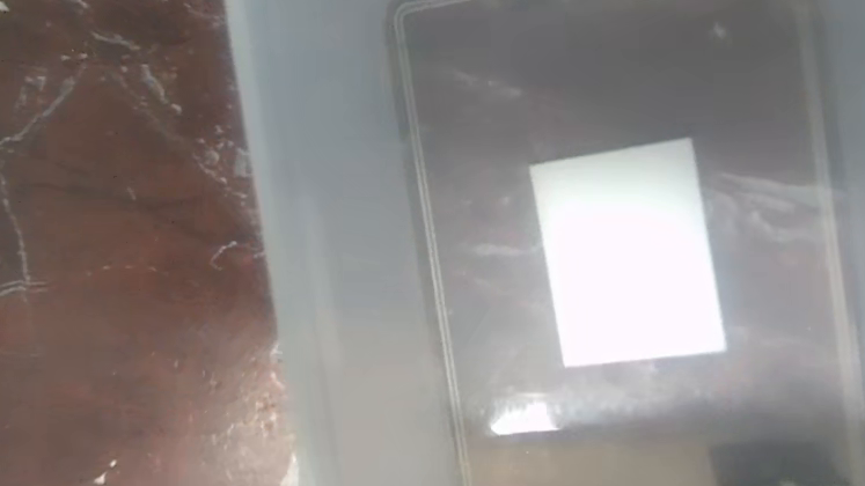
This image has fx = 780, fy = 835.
With the camera unmoved, the horizontal direction the white square label must move in to be centred is left.
The vertical direction in the picture that takes the translucent storage box at pixel <661, 100> to the white square label is down.
